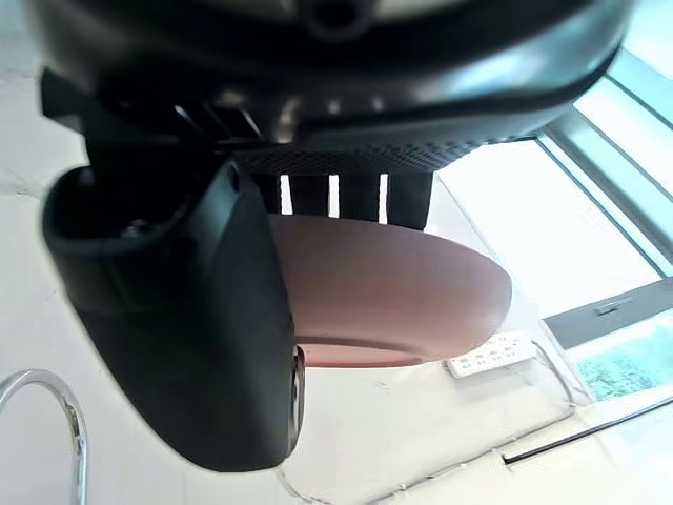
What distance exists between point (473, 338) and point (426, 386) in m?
0.617

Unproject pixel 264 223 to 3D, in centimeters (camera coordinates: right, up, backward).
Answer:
(-1.6, 0.7, -6.7)

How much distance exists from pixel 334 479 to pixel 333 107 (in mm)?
654

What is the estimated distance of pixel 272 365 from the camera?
6.8 cm

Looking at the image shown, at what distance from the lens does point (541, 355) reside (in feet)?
2.370

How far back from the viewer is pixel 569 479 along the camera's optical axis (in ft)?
1.577

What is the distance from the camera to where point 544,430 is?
23.69 inches

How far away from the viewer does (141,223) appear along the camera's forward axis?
46 millimetres

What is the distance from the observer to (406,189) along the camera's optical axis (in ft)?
0.368

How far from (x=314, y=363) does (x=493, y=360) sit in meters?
0.631

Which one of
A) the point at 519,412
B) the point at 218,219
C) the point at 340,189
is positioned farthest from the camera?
the point at 519,412

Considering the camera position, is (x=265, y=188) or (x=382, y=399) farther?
(x=382, y=399)

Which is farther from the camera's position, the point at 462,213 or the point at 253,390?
the point at 462,213

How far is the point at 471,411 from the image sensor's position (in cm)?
64.6

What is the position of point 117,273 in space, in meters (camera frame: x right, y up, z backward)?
(-0.030, -0.002, -0.043)

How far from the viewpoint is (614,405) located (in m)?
0.595

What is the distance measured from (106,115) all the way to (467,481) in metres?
0.631

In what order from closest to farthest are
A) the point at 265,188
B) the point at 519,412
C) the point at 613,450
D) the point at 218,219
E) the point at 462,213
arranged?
1. the point at 218,219
2. the point at 265,188
3. the point at 613,450
4. the point at 519,412
5. the point at 462,213

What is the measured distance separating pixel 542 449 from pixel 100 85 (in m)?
0.663

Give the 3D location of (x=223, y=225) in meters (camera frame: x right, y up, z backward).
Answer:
(-0.019, 0.005, -0.052)

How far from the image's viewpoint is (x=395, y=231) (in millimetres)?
88

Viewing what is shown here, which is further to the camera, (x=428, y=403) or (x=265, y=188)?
(x=428, y=403)

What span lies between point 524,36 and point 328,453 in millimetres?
662
